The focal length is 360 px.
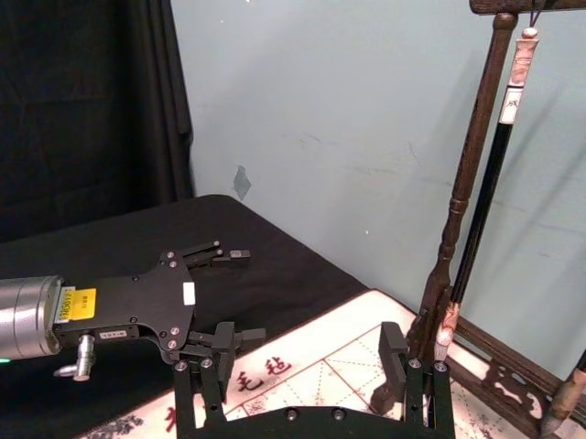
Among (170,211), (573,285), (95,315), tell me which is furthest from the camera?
(170,211)

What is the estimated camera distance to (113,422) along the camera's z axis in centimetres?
31.9

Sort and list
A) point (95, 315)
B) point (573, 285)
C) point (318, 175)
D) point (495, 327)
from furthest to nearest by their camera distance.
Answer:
point (318, 175) > point (495, 327) > point (573, 285) > point (95, 315)

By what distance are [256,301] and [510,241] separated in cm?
30.0

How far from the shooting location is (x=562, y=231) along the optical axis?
0.30 meters

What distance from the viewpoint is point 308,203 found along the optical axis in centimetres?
58.1

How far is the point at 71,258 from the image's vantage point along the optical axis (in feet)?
1.87

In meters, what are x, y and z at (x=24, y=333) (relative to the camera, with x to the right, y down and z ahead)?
(-0.172, 0.073, 0.230)

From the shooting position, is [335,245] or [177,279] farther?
[335,245]

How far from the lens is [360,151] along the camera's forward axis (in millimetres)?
465

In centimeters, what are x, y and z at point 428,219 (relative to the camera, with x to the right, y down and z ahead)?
(15.7, -0.1, 40.9)

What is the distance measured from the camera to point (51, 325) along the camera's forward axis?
0.791 ft

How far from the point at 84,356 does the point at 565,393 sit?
31.1 cm

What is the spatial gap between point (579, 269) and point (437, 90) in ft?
0.68

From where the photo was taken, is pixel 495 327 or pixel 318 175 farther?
pixel 318 175

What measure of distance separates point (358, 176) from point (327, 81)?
0.435ft

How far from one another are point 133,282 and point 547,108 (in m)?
0.36

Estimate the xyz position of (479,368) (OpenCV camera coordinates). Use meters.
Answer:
(0.202, 0.159, 0.382)

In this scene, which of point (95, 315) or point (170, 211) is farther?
point (170, 211)

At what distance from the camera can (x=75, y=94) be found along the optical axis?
0.81 m

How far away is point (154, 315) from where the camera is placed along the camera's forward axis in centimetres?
26.1

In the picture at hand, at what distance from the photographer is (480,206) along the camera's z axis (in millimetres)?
233

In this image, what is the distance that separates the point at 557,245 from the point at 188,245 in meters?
0.50
